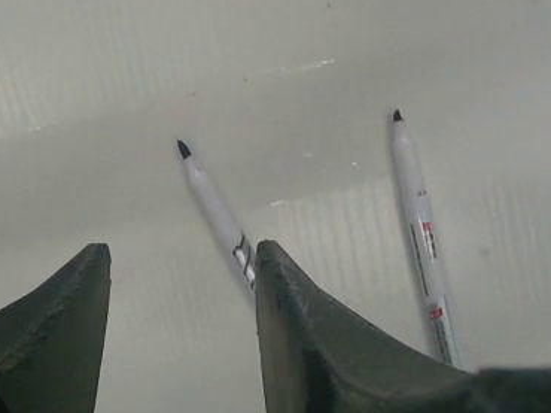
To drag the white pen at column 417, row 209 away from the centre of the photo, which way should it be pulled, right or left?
right
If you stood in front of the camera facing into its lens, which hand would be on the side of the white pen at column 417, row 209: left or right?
left
